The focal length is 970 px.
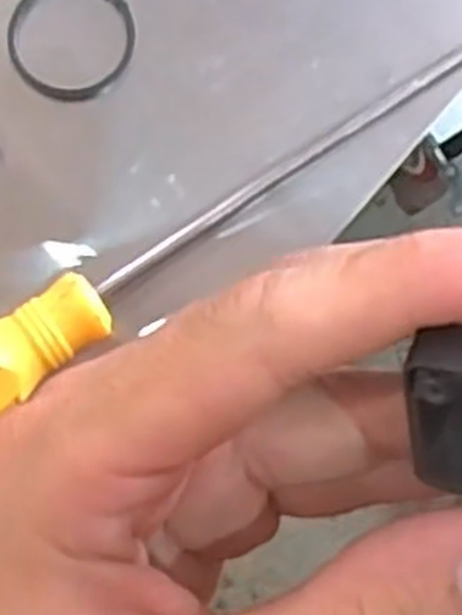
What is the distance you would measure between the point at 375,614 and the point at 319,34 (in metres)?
0.165

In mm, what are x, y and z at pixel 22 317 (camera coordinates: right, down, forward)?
(-51, 2, 237)

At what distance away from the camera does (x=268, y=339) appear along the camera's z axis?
0.142 meters

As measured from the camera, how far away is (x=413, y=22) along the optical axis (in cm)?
26.8

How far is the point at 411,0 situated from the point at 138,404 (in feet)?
0.555

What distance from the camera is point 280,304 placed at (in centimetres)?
14.3

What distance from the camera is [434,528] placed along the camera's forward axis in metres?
0.157

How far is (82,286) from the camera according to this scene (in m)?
0.239

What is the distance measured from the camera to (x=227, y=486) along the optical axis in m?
0.181

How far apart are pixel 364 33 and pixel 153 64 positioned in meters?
0.058

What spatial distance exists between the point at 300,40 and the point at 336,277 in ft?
0.462

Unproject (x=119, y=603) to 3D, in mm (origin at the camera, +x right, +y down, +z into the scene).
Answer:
(-18, 47, 157)

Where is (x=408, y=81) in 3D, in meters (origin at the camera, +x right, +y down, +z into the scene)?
(0.048, -0.061, 0.265)

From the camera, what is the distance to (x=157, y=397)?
14.7 cm

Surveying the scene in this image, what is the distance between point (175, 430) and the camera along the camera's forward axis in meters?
0.146

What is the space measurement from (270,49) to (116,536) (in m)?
0.157

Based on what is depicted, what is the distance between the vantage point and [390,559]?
15.7 cm

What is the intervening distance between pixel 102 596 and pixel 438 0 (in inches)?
7.47
